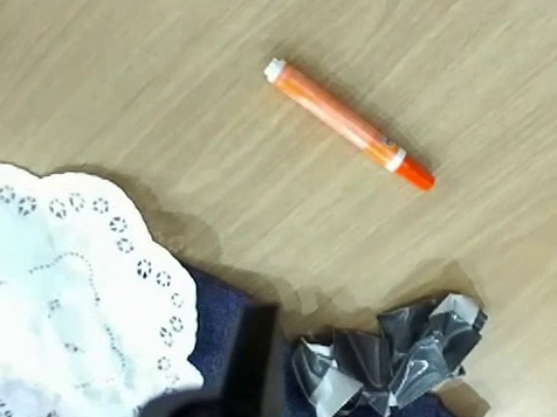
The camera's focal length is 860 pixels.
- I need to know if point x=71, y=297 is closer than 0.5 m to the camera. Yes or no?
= no
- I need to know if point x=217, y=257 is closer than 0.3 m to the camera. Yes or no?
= no
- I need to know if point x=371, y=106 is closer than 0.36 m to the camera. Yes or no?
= no
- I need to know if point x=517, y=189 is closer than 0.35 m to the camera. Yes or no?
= no
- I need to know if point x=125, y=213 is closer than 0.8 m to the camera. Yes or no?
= yes
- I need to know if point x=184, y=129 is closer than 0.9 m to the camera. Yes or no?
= yes
